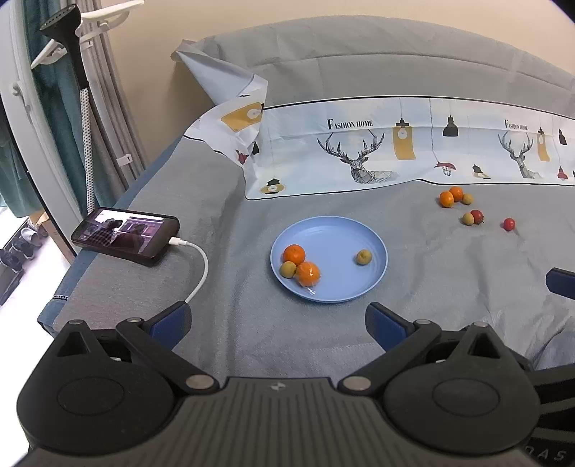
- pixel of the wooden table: not in the image
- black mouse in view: no
